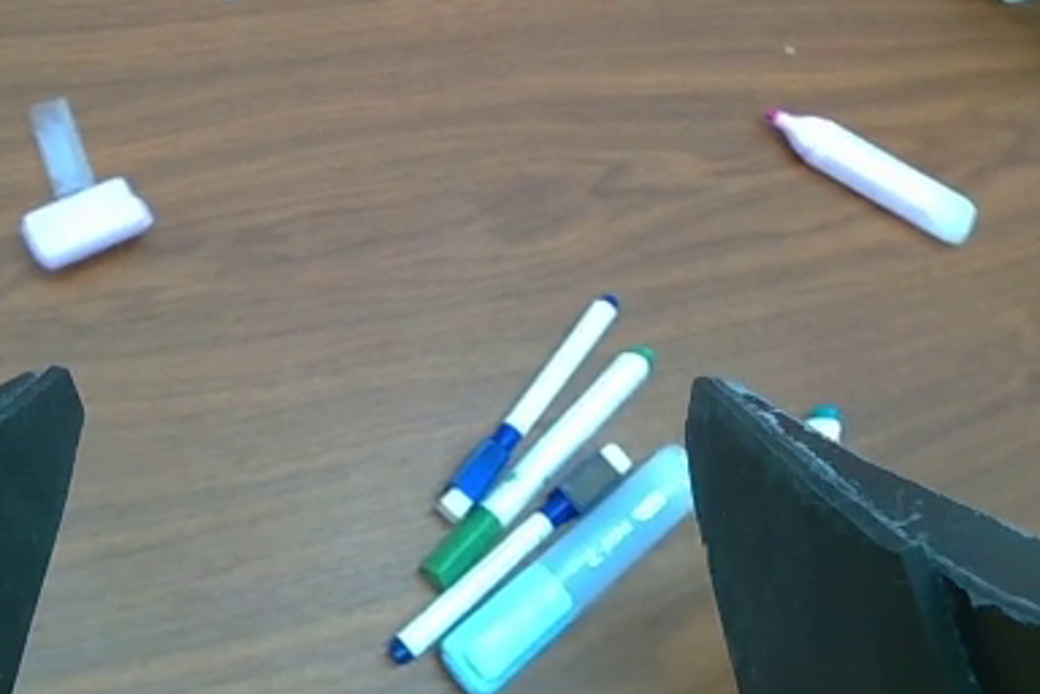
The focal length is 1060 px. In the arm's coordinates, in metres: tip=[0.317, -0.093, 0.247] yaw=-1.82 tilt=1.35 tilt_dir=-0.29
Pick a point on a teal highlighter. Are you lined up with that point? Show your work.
Teal highlighter: pixel (543, 600)
Where the gripper would land if it went straight down: (283, 636)
Gap right in the picture: about 0.086 m
Gap up in the picture: about 0.012 m
Picture right, in the arm's axes = (cos(yaw), sin(yaw)) = (cos(-1.82), sin(-1.82)) = (-0.247, -0.969)
Picture up, in the arm's axes = (-sin(yaw), cos(yaw)) = (0.969, -0.247)
Move = gap right * picture right + gap up * picture up = 0.086 * (-0.247, -0.969) + 0.012 * (0.969, -0.247) = (-0.010, -0.086) m
Target = tip + move = (0.317, -0.093) + (-0.010, -0.086) = (0.307, -0.179) m
Distance to move = sqrt((-0.010)^2 + (-0.086)^2) = 0.087 m
Lined up (within 0.02 m)? 0.087 >= 0.02, so no
